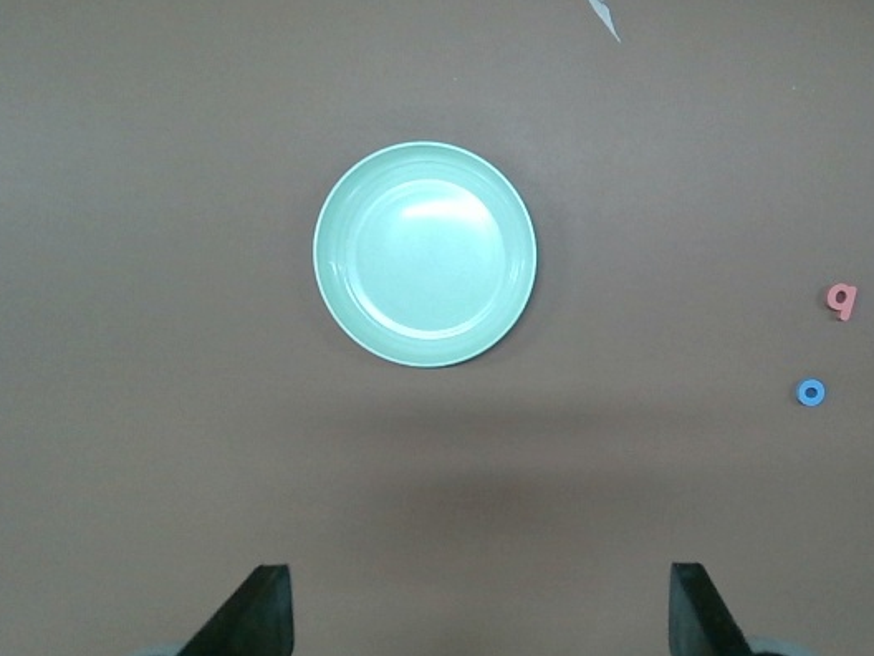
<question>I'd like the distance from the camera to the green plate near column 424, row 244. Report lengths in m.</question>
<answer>0.585 metres</answer>
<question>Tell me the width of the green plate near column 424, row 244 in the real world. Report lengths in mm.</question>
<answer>198 millimetres</answer>
